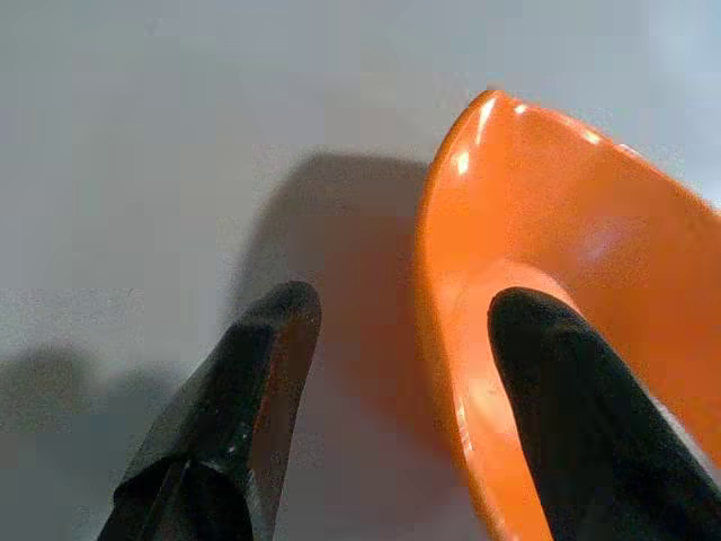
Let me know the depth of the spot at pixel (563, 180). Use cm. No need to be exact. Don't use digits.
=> twenty centimetres
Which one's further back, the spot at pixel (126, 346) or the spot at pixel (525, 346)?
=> the spot at pixel (126, 346)
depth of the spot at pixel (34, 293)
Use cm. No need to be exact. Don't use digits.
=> twelve centimetres
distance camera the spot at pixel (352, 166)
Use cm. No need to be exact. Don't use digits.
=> nineteen centimetres
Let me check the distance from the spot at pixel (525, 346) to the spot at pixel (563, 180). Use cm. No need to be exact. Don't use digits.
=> fourteen centimetres
